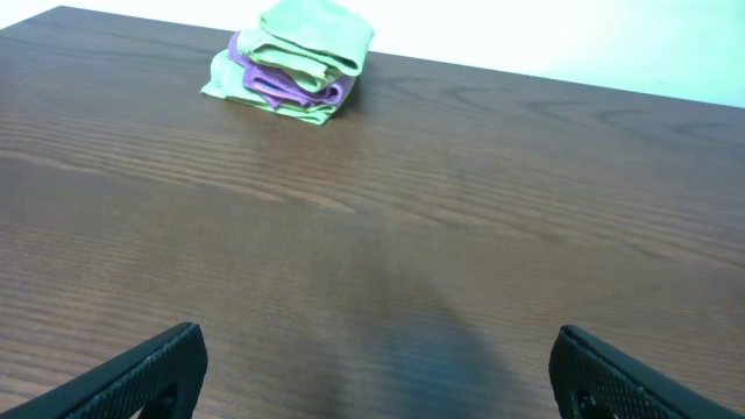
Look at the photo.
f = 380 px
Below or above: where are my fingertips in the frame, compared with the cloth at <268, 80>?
below
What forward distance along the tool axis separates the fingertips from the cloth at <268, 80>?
332 mm
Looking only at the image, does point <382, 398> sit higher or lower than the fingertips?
lower
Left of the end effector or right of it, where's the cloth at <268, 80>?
left
